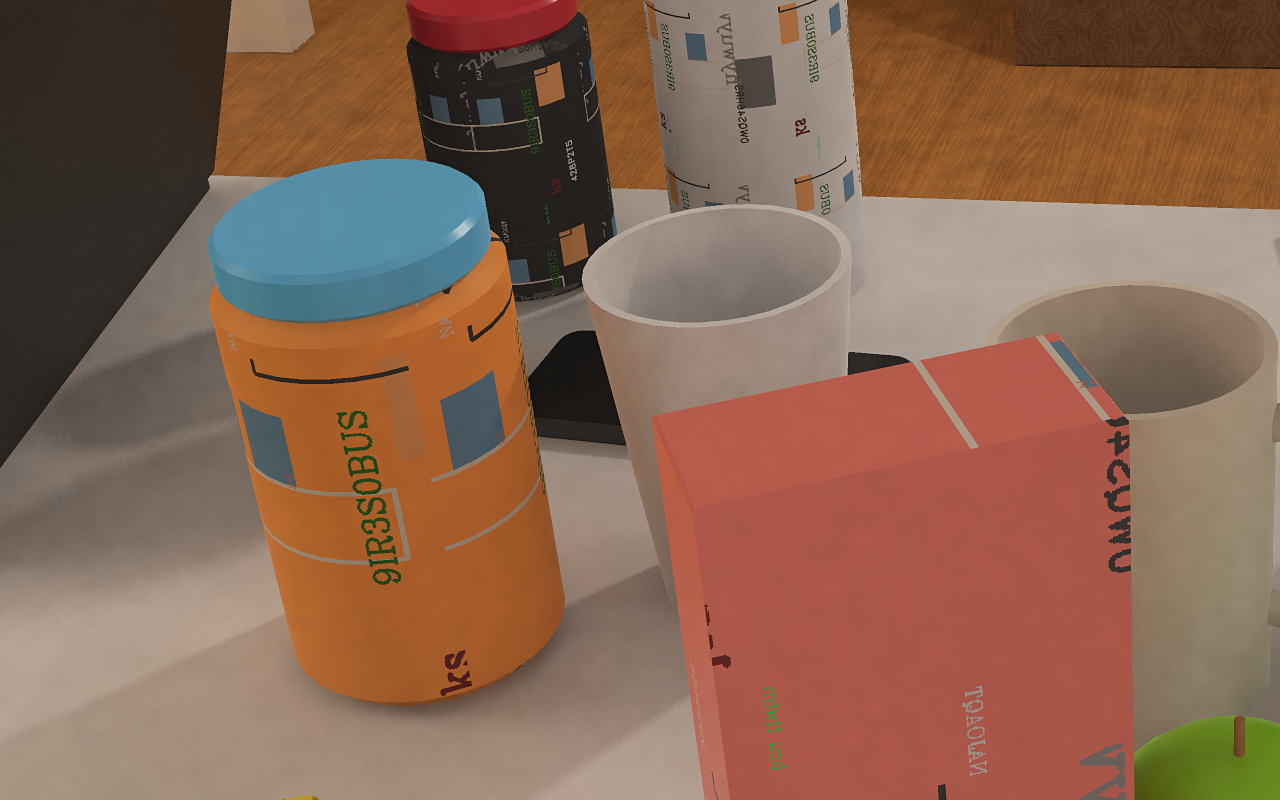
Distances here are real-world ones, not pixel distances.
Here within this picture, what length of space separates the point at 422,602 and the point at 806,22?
0.281m

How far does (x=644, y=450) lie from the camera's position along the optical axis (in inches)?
25.76

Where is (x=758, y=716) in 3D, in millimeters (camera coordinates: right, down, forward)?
(24, 65, 453)

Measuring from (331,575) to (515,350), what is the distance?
85mm

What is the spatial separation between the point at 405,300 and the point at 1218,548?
0.228m

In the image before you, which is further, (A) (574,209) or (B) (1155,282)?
(A) (574,209)

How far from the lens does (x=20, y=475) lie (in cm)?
82.1

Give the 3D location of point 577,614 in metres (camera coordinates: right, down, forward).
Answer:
(-0.020, 0.068, 0.699)

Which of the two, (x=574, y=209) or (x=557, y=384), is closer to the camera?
(x=557, y=384)

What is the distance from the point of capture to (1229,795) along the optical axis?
50.0cm

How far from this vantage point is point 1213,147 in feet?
8.856

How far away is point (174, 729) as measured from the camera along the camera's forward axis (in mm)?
672

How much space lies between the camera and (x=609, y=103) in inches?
120.69

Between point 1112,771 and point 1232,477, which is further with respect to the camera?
point 1232,477

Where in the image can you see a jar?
[518, 127]

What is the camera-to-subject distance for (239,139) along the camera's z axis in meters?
3.119

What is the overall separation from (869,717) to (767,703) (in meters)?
0.023

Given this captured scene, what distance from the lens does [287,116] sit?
3.174m
